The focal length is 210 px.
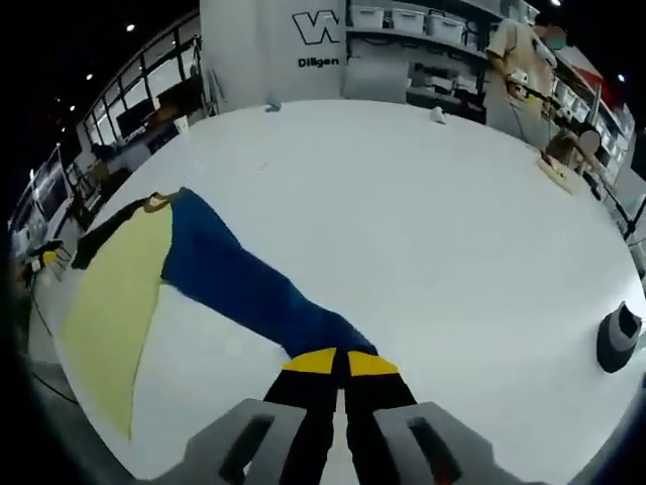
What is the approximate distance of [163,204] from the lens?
0.324m

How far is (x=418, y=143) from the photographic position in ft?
1.422

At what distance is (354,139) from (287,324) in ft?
1.388

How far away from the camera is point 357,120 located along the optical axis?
53.5 centimetres

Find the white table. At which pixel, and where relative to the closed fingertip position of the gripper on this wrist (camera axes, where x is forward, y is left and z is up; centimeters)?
(424, 232), offset (13.2, -10.5, 8.1)

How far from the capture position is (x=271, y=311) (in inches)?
7.55

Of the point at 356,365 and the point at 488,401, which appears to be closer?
the point at 356,365

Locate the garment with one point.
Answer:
(110, 303)

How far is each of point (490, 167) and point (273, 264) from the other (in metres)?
0.523

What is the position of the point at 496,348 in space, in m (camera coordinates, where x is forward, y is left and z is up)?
(0.162, -0.171, -0.101)

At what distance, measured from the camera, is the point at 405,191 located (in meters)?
0.314

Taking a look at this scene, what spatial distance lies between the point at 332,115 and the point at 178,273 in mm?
611

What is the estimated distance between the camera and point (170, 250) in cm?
25.1

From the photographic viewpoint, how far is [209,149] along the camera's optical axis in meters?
0.490

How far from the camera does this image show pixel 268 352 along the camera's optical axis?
17.7 cm

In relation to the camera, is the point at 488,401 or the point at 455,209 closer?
the point at 488,401

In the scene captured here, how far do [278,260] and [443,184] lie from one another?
0.302 metres

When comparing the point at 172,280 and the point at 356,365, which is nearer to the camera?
the point at 356,365

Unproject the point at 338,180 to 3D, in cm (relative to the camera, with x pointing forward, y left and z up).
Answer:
(33.5, -0.6, 11.9)

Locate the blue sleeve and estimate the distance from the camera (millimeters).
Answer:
(252, 288), 208 millimeters
